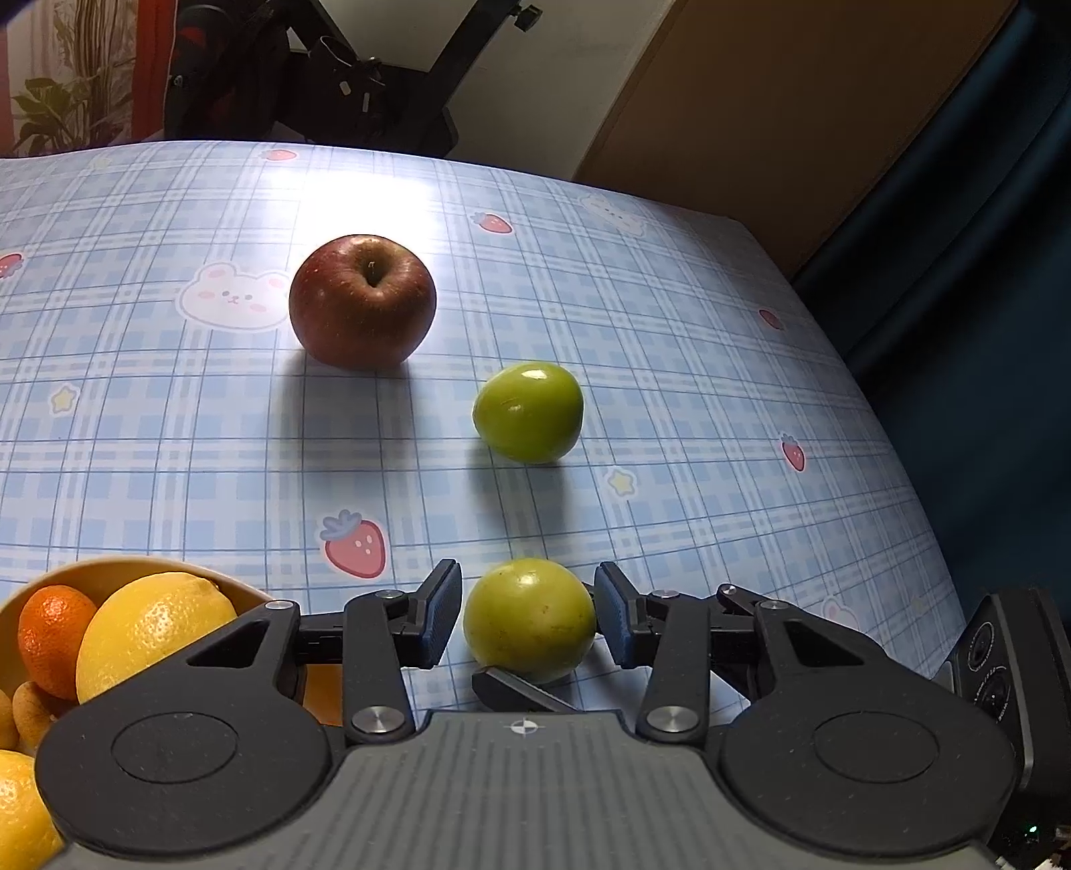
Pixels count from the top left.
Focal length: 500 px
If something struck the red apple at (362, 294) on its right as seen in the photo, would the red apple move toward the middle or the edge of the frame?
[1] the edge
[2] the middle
[1]
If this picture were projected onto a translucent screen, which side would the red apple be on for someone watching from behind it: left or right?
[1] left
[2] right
[2]
